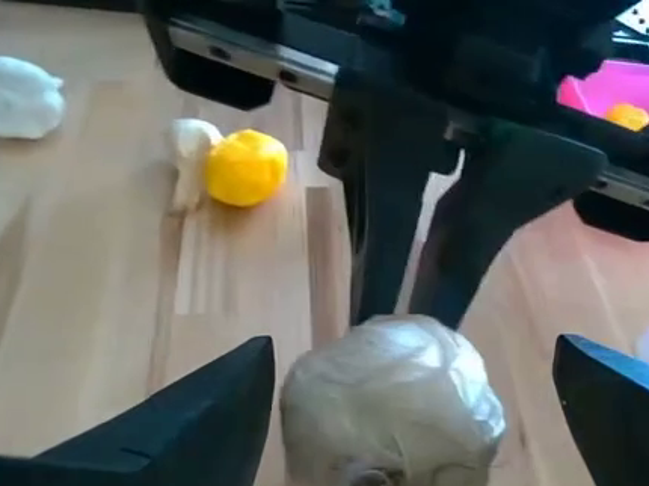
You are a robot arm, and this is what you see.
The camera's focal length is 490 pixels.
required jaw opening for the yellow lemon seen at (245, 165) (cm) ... 5.6
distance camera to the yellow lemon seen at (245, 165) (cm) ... 33.9
